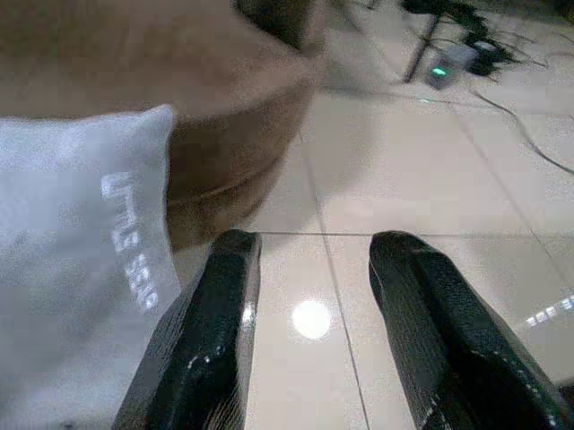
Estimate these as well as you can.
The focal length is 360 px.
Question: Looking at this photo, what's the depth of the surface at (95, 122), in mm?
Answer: The distance from the camera to the surface at (95, 122) comes out to 308 millimetres.

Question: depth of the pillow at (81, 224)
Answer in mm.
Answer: The depth of the pillow at (81, 224) is 300 millimetres.

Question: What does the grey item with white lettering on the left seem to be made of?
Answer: It seems to be made of soft fabric.

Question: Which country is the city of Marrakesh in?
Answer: Morocco

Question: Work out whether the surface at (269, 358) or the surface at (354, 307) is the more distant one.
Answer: Between the surface at (269, 358) and the surface at (354, 307), the one lying at greater depth is the surface at (354, 307).

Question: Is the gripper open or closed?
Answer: The gripper is open, with a clear gap between its two fingers.

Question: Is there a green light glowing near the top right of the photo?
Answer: Yes, there is.

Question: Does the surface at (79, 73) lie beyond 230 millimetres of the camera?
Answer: Yep

